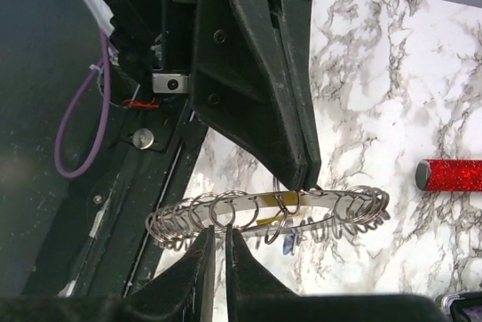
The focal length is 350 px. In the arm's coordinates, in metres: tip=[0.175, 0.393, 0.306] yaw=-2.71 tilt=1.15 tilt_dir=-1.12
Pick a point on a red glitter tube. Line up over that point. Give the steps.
Red glitter tube: pixel (437, 174)
Going straight down, the gripper lands at: (238, 271)
Offset right in the picture ≈ 0.237 m
Offset up in the picture ≈ 0.106 m
Picture right, in the arm's axes = (cos(yaw), sin(yaw)) = (cos(-2.71), sin(-2.71)) = (-0.908, -0.418)
Picture up, in the arm's axes = (-sin(yaw), cos(yaw)) = (0.418, -0.908)
Move = offset right × picture right + offset up × picture up = 0.237 × (-0.908, -0.418) + 0.106 × (0.418, -0.908) = (-0.171, -0.195) m
Goal = tip + move = (0.175, 0.393) + (-0.171, -0.195) = (0.004, 0.198) m
Length of the move = √((-0.171)² + (-0.195)²) = 0.259 m
Lined up already (within 0.02 m)? 0.259 ≥ 0.02, so no
